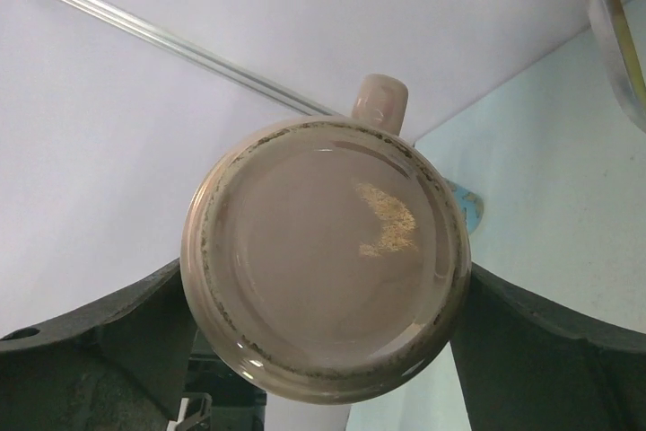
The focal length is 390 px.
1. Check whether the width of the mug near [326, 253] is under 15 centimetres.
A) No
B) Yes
B
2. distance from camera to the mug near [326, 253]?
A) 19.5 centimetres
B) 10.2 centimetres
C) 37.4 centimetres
B
